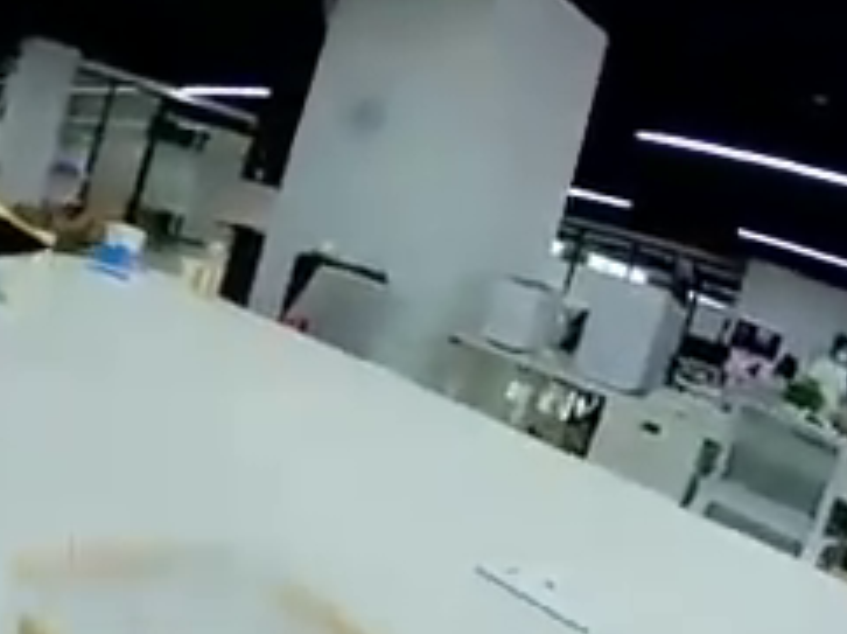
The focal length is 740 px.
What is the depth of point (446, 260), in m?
3.260
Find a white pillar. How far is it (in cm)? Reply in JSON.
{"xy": [442, 131], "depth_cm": 323.0}
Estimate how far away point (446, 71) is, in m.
3.237
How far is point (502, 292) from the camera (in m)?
3.024
